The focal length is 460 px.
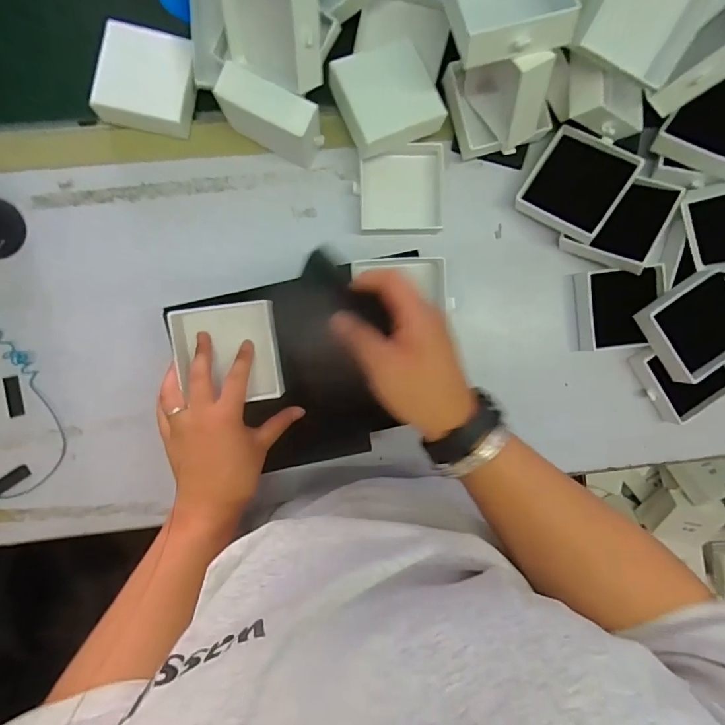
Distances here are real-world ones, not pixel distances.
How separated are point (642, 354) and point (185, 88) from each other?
572 millimetres

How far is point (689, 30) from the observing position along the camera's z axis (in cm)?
40.1

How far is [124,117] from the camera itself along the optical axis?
0.465 meters

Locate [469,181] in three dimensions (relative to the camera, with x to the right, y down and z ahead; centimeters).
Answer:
(11.7, -20.0, 50.4)

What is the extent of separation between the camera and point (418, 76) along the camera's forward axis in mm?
451

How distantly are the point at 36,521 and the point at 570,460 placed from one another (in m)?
0.617

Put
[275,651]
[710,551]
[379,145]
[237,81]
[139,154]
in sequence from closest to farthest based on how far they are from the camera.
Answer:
[275,651], [237,81], [379,145], [139,154], [710,551]

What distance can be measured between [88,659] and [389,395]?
0.283m

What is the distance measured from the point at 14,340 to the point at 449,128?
1.721ft

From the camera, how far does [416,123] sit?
0.447 meters

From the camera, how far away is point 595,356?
1.749 feet

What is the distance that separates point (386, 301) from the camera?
0.998 feet

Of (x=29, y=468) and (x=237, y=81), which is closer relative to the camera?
(x=237, y=81)

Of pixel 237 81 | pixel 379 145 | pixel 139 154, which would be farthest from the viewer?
pixel 139 154

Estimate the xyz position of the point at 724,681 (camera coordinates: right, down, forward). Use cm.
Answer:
(17.3, 15.3, 21.9)

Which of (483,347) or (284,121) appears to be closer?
(284,121)

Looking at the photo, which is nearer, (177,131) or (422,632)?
(422,632)

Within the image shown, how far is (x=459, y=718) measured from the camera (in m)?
0.170

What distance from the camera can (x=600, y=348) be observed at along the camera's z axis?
1.740 ft

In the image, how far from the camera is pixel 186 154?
498mm

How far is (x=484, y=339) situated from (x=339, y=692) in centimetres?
42.3

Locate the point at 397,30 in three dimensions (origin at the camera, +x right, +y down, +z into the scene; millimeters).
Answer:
(36, -339, 467)

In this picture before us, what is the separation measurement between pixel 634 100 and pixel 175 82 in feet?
1.513
